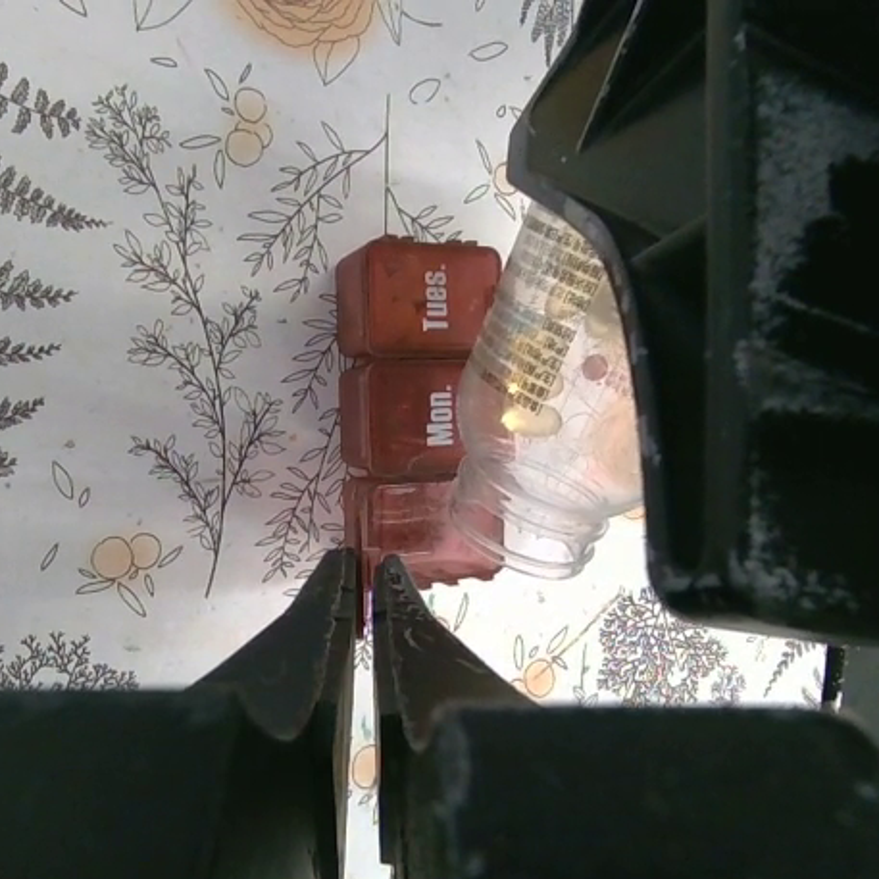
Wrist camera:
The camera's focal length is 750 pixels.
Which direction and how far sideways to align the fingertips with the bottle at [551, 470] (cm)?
right 3.6 cm
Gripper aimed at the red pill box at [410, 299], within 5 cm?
yes
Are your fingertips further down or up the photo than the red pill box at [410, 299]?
down
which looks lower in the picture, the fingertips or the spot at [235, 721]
the spot at [235, 721]
